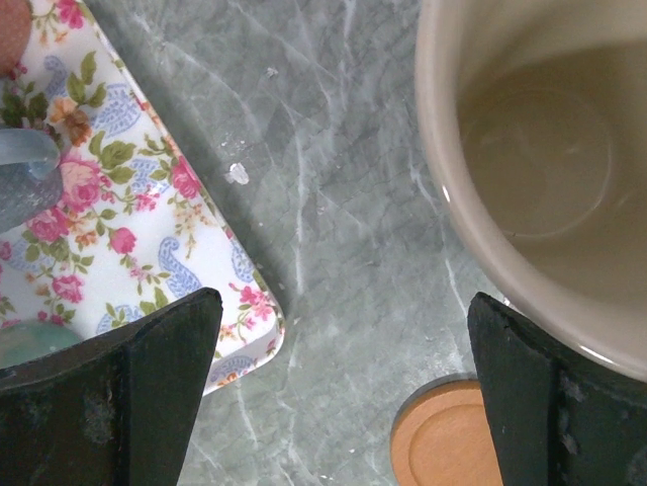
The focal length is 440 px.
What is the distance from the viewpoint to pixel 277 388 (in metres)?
0.25

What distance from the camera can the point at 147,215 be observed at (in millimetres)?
240

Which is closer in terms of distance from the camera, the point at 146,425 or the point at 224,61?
the point at 146,425

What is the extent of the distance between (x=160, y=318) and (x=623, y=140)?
0.18 meters

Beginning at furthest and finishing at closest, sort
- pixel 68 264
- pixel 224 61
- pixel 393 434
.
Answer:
1. pixel 68 264
2. pixel 393 434
3. pixel 224 61

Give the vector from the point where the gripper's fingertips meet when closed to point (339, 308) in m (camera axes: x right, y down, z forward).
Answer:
(0.002, 0.016, 0.082)

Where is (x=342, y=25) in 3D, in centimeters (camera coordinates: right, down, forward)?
(0.9, -9.8, 19.7)

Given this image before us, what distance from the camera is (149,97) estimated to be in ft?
0.75

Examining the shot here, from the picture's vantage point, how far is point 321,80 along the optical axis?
0.20 metres

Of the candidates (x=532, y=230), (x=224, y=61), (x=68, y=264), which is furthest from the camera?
(x=68, y=264)

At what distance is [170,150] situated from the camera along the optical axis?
0.752 ft

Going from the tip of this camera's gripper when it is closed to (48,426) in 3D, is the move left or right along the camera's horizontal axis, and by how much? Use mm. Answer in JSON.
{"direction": "left", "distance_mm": 50}

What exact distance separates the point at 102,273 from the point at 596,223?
255 millimetres

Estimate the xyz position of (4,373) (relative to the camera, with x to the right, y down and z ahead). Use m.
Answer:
(-0.058, 0.024, 0.083)

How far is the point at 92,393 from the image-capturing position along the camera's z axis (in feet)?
0.27

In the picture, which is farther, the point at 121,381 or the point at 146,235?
the point at 146,235

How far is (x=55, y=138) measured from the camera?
0.24 meters

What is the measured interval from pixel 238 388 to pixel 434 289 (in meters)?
0.13

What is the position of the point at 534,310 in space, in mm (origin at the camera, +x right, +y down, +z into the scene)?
(35, 11, 70)

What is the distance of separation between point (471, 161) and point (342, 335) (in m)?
0.11

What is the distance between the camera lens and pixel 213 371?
0.821 ft

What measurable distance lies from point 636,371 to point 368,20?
17.7cm

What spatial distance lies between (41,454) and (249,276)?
6.52 inches

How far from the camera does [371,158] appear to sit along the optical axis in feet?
0.68

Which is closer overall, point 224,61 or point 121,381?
point 121,381

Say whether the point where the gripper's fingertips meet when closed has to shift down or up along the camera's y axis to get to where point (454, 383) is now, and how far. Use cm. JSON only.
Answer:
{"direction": "down", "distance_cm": 5.5}

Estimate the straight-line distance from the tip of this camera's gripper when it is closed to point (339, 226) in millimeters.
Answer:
76
